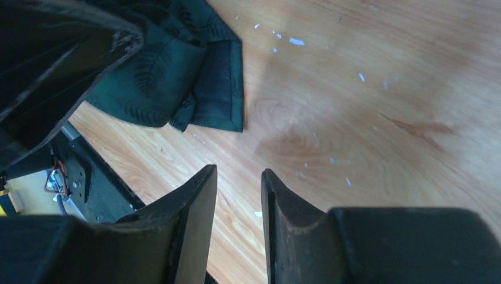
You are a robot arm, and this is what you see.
Is the gripper going to be short of the dark green leaf-printed fabric necktie even after moving 6 centimeters in the direction it points?
no
Would the tool's pointing direction hit within 2 centimeters of the dark green leaf-printed fabric necktie?
no
